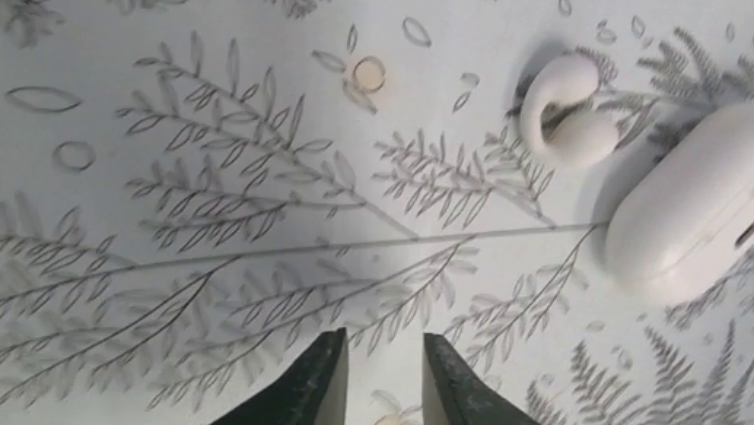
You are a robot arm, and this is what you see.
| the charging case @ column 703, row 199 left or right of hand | right |
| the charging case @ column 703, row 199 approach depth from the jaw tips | 0.039 metres |
